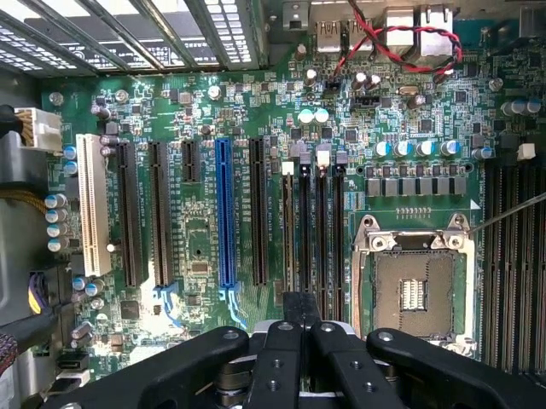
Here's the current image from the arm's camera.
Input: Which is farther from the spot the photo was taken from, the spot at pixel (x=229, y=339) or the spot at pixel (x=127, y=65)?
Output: spot at pixel (x=127, y=65)
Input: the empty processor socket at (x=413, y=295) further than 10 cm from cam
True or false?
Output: true
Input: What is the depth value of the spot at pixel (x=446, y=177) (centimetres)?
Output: 20.5
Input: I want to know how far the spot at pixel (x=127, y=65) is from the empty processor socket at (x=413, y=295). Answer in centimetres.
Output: 22.5
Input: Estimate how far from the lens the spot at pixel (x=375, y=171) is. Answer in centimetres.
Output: 20.8
